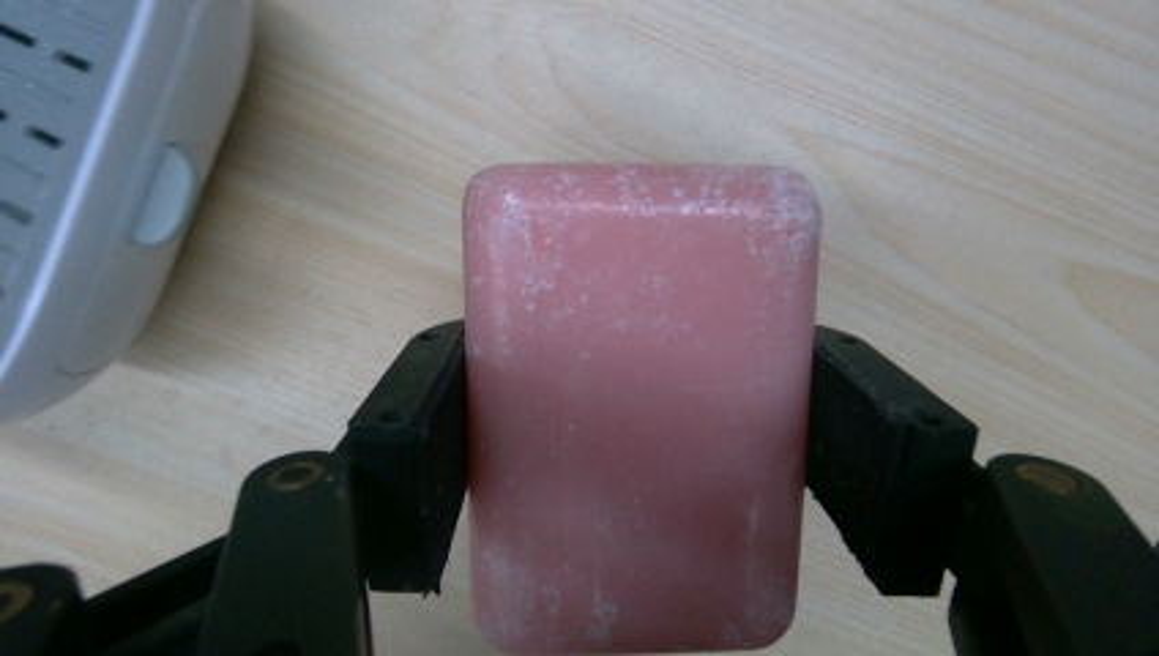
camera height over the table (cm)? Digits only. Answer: 16.2
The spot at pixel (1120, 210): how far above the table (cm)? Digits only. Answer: 0.0
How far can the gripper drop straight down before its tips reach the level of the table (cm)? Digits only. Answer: 5.0
